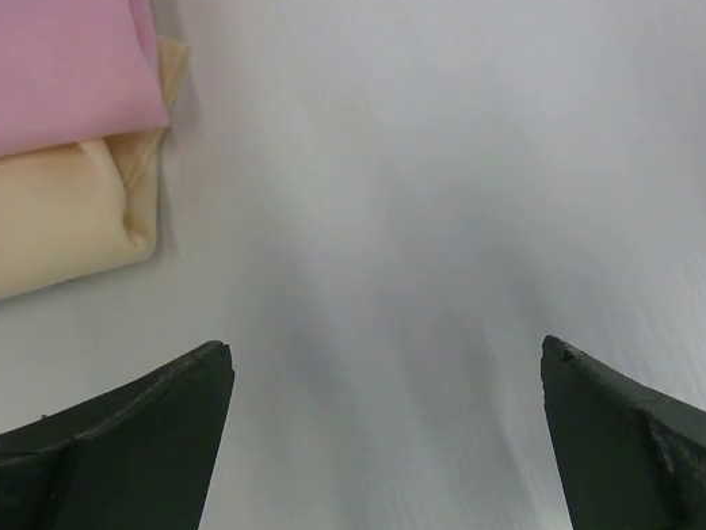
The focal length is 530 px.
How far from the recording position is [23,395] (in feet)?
0.801

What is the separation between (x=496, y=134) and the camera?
7.80 inches

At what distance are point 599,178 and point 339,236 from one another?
98 millimetres

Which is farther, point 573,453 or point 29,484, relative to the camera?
point 573,453

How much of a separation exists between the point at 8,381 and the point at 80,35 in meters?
0.156

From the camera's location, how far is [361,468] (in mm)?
191

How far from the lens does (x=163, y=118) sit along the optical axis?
22.0cm

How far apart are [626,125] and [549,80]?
0.033 metres

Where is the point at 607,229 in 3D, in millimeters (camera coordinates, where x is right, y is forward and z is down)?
(89, 180, -12)

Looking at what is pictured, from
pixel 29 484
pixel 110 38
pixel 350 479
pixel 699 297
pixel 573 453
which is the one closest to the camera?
pixel 29 484

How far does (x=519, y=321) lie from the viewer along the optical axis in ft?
0.601

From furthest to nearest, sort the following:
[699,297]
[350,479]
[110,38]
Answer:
[110,38], [350,479], [699,297]

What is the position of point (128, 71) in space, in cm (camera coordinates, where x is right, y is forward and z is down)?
(-8.7, 21.2, -7.5)

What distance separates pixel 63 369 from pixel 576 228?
0.734 ft

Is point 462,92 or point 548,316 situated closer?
point 548,316

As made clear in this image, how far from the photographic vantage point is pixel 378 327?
19.8 centimetres

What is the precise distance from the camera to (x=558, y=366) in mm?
127

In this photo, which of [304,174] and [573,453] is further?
[304,174]

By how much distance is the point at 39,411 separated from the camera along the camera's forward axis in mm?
240

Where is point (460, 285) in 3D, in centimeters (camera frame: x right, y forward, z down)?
(3.9, 19.2, 0.8)

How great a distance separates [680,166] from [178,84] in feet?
0.690

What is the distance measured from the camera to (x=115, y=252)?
0.676ft

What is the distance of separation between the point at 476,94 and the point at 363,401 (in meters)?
0.125
